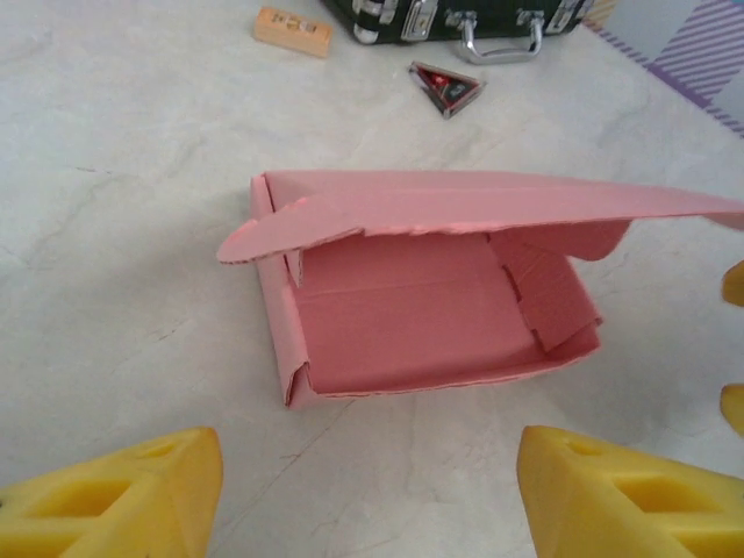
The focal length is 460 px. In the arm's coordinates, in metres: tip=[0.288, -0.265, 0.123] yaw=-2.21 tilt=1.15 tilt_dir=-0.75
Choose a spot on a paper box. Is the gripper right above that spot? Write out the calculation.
Paper box: at (407, 326)
Where the gripper would land: (298, 542)
Error right in the picture ≈ 0.047 m
Error up in the picture ≈ 0.101 m
Picture right, in the arm's axes = (cos(yaw), sin(yaw)) = (cos(-2.21), sin(-2.21)) = (-0.597, -0.803)
Picture up, in the arm's axes = (-sin(yaw), cos(yaw)) = (0.803, -0.597)
Move = error right × picture right + error up × picture up = 0.047 × (-0.597, -0.803) + 0.101 × (0.803, -0.597) = (0.053, -0.098) m
New position = tip + move = (0.288, -0.265) + (0.053, -0.098) = (0.341, -0.363) m
Length of the move = √(0.053² + (-0.098)²) = 0.111 m
Lined up (within 0.02 m)? 0.111 ≥ 0.02, so no
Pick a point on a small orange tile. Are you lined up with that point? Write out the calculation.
Small orange tile: at (292, 30)
Where the gripper would land: (298, 542)
Error right in the picture ≈ -0.042 m
Error up in the picture ≈ 0.351 m
Picture right, in the arm's axes = (cos(yaw), sin(yaw)) = (cos(-2.21), sin(-2.21)) = (-0.597, -0.803)
Picture up, in the arm's axes = (-sin(yaw), cos(yaw)) = (0.803, -0.597)
Move = error right × picture right + error up × picture up = -0.042 × (-0.597, -0.803) + 0.351 × (0.803, -0.597) = (0.307, -0.176) m
New position = tip + move = (0.288, -0.265) + (0.307, -0.176) = (0.595, -0.441) m
Length of the move = √(0.307² + (-0.176)²) = 0.354 m
Lined up (within 0.02 m)? 0.354 ≥ 0.02, so no
